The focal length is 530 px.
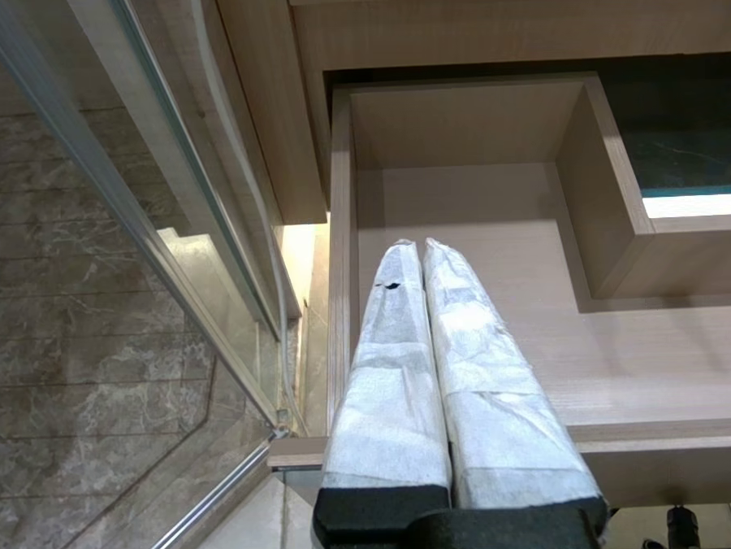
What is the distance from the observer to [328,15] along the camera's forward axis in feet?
1.551

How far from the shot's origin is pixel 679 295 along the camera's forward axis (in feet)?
1.823

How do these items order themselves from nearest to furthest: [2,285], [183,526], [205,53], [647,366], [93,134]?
[93,134]
[205,53]
[647,366]
[183,526]
[2,285]

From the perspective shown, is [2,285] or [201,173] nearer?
[201,173]

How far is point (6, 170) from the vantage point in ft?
3.432

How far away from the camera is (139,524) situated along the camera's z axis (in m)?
0.671

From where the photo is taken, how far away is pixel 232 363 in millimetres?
537

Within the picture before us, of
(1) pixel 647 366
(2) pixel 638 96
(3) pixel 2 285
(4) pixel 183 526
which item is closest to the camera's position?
(1) pixel 647 366

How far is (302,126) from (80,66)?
28.1 cm

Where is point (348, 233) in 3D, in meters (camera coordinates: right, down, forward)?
(-0.015, -0.035, 0.469)

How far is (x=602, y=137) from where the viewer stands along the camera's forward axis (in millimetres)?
520

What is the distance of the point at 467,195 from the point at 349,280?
260 millimetres

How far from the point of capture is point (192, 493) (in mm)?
687

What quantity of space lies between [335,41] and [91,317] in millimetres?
609

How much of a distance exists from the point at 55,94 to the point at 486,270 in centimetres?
43.6

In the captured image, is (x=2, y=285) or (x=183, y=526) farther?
(x=2, y=285)

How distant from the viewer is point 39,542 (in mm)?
666

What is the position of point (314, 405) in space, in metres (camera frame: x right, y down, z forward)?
(-0.073, 0.193, 0.774)

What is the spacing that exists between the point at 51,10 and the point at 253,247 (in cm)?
37.7

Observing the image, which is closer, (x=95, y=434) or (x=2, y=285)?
(x=95, y=434)

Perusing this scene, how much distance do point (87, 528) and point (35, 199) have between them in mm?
621

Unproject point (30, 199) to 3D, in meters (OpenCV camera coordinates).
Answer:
(-0.622, -0.138, 0.999)

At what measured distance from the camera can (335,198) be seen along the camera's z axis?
0.491 metres
